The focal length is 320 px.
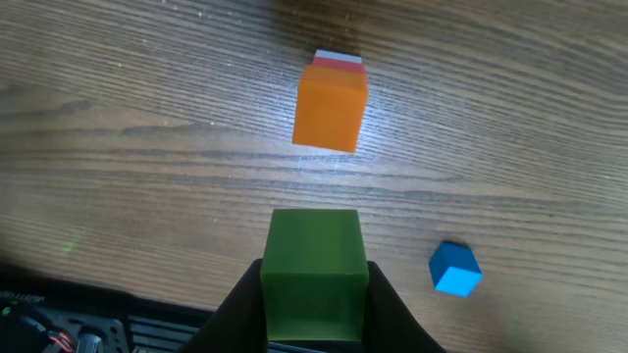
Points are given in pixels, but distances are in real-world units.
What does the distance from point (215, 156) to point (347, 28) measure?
121mm

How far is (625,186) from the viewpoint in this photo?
0.21 m

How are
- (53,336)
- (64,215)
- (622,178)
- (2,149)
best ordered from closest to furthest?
(622,178) < (2,149) < (64,215) < (53,336)

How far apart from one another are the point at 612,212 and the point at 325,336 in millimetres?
251

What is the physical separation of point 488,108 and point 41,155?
312 mm

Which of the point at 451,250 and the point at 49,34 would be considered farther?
the point at 451,250

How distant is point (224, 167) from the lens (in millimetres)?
228

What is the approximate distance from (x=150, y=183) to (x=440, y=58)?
217 mm

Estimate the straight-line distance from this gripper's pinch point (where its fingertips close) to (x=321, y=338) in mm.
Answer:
20

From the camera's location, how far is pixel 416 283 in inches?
10.76

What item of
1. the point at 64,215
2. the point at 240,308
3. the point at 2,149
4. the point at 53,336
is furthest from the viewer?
the point at 53,336

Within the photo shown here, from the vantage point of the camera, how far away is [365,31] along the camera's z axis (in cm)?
17.6

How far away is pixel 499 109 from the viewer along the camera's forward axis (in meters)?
0.19

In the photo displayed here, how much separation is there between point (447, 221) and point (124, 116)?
24.0 centimetres

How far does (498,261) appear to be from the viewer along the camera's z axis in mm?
253

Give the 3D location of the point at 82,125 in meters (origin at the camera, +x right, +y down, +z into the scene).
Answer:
(-0.161, -0.038, 0.220)

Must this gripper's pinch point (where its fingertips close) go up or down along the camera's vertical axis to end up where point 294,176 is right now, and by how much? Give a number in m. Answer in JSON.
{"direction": "up", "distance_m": 0.032}

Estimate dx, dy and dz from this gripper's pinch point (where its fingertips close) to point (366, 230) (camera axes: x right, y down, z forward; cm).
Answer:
(4.0, 1.1, 15.0)

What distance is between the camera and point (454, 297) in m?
0.28

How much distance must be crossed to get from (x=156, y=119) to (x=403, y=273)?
0.732ft

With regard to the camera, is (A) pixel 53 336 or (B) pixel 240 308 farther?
(A) pixel 53 336

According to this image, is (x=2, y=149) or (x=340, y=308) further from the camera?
(x=2, y=149)

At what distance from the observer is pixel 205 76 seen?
0.20 m

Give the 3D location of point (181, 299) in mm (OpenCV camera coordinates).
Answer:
(-130, 117, 312)

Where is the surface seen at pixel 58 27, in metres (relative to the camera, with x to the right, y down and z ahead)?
(-0.152, -0.090, 0.188)

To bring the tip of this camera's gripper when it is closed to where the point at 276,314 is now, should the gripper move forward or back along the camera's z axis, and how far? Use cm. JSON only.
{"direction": "back", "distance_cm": 2.9}

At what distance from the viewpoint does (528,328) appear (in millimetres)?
292
